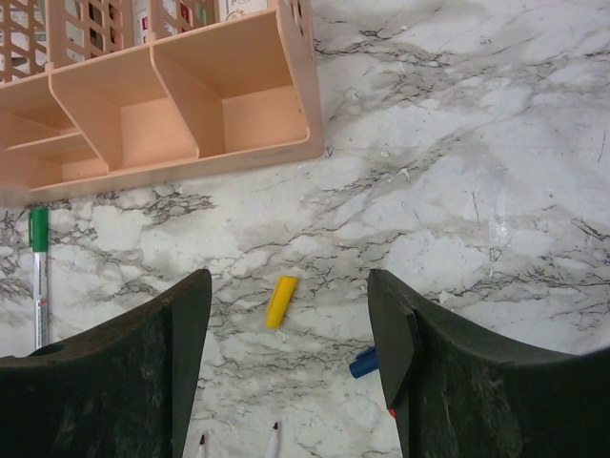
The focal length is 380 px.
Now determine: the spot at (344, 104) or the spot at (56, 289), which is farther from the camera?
the spot at (56, 289)

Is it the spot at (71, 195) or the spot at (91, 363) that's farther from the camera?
the spot at (71, 195)

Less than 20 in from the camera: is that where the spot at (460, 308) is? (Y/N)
Y

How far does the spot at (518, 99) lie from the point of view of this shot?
about 9.8 in

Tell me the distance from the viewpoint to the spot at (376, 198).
about 10.7 in

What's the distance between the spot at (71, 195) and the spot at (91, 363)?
about 12.9 in

